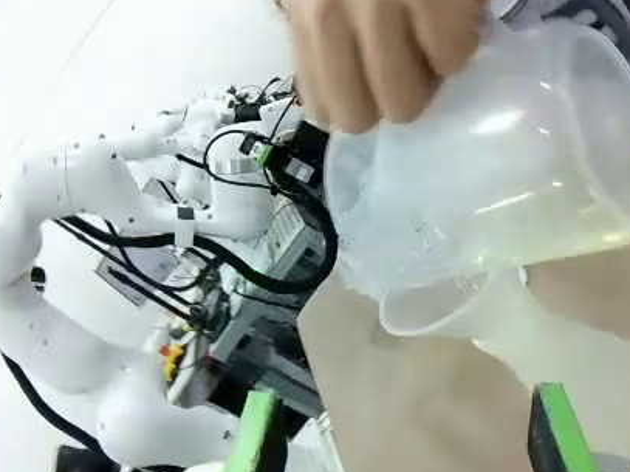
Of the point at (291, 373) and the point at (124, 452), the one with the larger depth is the point at (291, 373).
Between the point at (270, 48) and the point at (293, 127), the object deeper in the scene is the point at (270, 48).
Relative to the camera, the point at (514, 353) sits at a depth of 30.7 cm.
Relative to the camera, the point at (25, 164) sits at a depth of 70.8 cm.
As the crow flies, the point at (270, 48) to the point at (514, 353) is 384.7 cm.
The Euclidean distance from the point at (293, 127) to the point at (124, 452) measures 52.7 cm.
